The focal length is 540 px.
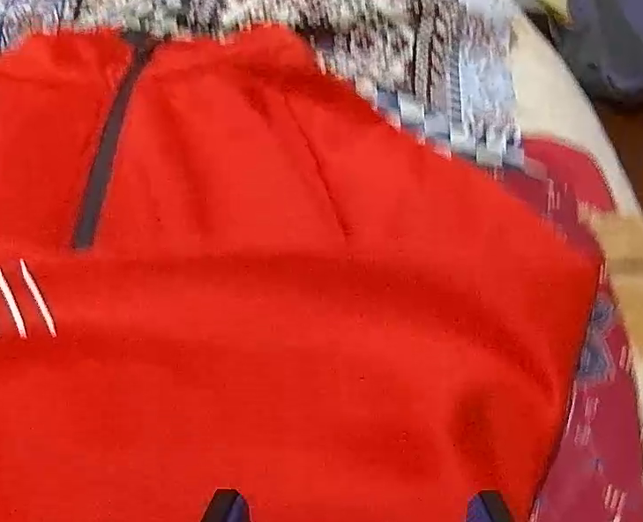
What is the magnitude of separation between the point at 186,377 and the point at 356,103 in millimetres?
190

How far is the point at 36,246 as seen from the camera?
0.758ft

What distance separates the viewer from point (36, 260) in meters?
0.216

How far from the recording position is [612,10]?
1.095m

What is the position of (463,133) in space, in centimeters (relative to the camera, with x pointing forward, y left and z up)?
(31.3, -8.3, 7.9)

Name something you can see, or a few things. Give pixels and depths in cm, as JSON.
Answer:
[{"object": "grey backpack", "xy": [623, 19], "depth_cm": 108.7}]

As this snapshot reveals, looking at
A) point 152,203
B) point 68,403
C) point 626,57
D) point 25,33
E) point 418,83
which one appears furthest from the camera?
point 626,57

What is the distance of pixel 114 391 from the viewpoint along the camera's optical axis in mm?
181

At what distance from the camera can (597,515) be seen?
0.167 metres

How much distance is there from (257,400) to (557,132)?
332 millimetres

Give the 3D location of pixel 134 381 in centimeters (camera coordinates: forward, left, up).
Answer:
(18.4, 6.7, -4.1)

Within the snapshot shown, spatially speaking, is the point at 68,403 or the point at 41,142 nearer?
the point at 68,403

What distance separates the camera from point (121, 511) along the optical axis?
15.0cm

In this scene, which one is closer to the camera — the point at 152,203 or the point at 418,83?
the point at 152,203

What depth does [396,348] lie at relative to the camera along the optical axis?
0.191 meters

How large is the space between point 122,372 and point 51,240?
9.3cm

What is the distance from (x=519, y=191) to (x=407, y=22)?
22.3 centimetres

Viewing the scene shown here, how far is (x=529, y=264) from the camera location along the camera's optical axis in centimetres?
22.9
